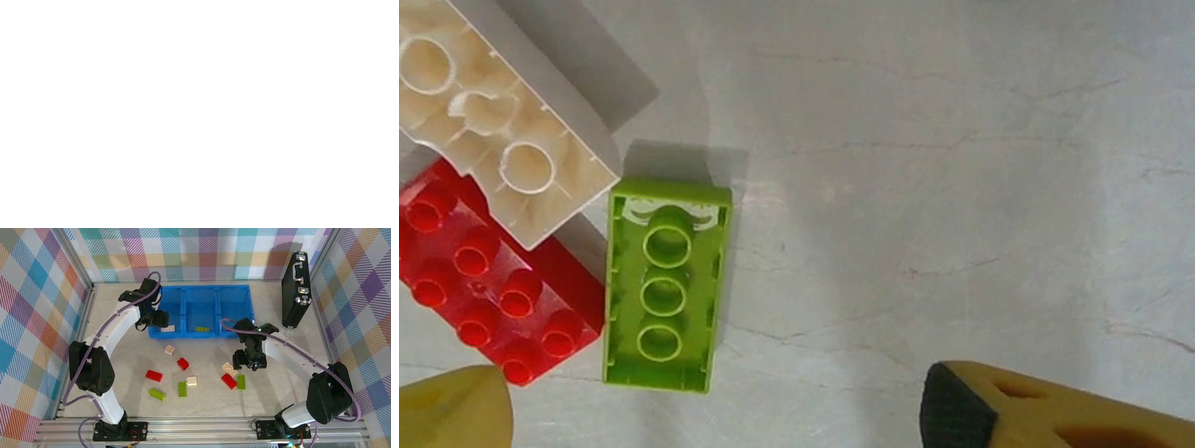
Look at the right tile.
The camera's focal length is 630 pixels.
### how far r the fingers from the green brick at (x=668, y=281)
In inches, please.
3.3 inches

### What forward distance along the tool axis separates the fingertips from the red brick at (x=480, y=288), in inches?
2.6 inches

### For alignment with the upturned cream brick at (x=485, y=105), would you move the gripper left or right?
left

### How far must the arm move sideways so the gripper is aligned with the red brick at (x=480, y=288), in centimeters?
left: 6.2 centimeters

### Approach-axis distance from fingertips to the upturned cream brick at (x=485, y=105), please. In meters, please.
0.067 meters

